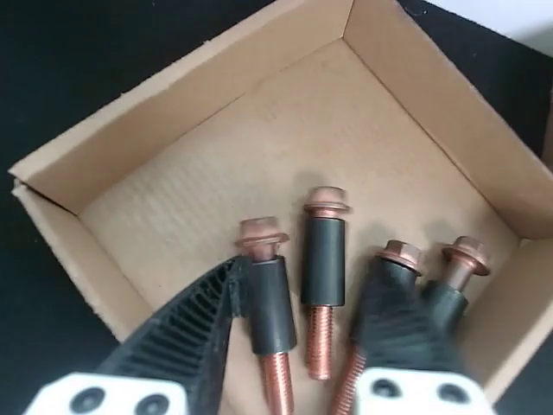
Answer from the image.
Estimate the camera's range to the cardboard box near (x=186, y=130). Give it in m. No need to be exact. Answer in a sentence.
It's about 0.18 m away.

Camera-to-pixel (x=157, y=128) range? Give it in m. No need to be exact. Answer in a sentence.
It's about 0.16 m away.

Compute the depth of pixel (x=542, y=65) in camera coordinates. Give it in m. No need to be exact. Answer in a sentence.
Pixel (x=542, y=65) sits about 0.23 m away.

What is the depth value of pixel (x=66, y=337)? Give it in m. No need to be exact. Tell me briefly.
Somewhere near 0.16 m.

